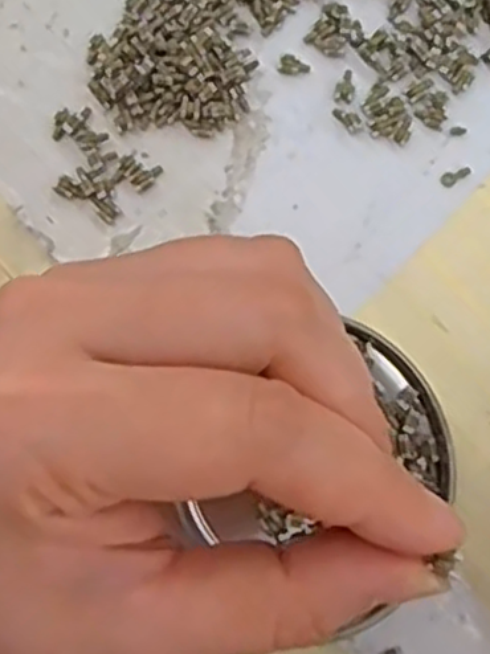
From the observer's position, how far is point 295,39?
246mm

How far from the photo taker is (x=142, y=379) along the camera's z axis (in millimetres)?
147

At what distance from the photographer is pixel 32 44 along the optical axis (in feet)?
0.818

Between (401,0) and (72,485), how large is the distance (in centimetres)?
17.1

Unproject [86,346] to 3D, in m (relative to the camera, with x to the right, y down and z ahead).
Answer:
(-0.026, 0.003, 0.151)

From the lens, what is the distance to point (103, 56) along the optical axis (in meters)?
0.245

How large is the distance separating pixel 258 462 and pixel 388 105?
0.442ft

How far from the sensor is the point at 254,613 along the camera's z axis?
6.43 inches

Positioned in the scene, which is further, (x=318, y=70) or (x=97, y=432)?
(x=318, y=70)

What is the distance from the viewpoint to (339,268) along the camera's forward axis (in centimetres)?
24.2

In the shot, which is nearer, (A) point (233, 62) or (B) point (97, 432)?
(B) point (97, 432)

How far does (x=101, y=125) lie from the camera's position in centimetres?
24.3

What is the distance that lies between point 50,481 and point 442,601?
12.9 centimetres

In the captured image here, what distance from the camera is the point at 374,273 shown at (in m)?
0.242

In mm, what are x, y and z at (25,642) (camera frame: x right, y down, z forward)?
(-38, 55, 165)

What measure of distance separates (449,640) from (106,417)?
0.133 metres

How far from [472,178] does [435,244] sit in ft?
0.071

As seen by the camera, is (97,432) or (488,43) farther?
(488,43)

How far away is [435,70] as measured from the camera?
9.54 inches

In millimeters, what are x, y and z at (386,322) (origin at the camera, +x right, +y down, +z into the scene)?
(38, -2, 240)

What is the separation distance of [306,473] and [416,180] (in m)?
0.123
